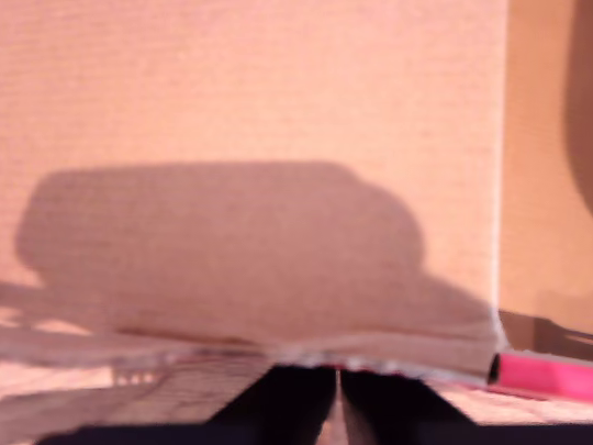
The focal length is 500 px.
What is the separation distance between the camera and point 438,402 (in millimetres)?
83

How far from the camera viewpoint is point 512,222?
229mm

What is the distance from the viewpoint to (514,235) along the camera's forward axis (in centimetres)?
22.9

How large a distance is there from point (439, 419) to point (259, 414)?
0.029 meters

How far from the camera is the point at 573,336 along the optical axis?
0.735 ft

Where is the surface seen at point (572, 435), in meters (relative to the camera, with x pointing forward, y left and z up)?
(0.053, -0.030, -0.023)

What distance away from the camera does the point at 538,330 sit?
0.222 metres

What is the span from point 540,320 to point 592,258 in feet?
0.138

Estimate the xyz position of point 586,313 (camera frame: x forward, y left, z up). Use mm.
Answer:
(229, -137, -43)

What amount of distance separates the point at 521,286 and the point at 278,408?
0.583 ft

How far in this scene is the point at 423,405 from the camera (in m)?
0.082

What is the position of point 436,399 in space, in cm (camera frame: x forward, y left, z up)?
(8.4, -2.4, -3.0)

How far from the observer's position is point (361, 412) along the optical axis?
9.0 cm

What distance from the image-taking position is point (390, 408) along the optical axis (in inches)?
3.22

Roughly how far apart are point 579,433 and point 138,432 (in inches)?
1.95

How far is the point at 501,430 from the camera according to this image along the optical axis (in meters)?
0.055
